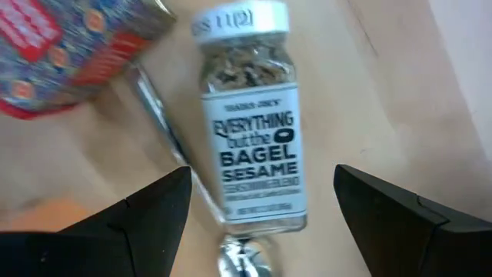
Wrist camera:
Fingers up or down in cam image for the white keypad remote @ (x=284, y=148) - can't see any white keypad remote
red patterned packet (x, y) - (x=70, y=46)
